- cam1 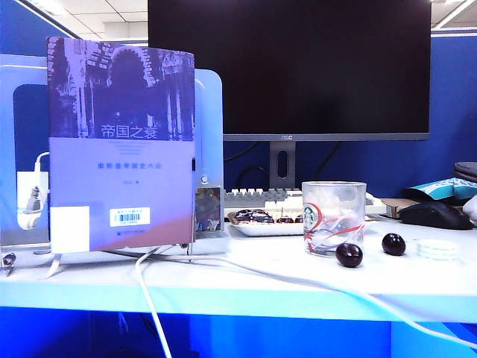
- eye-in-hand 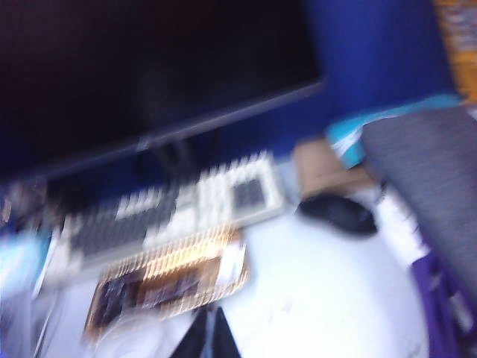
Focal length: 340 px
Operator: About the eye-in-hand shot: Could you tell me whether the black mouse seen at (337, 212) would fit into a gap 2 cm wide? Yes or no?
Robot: No.
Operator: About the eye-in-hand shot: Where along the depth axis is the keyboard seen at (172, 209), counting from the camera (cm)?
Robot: About 61.2 cm.
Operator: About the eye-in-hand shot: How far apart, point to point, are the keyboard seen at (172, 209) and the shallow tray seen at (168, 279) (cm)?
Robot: About 15.2 cm.
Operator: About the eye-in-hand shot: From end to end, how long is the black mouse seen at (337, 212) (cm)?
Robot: About 11.4 cm.
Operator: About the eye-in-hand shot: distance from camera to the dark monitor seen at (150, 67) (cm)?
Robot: About 49.6 cm.
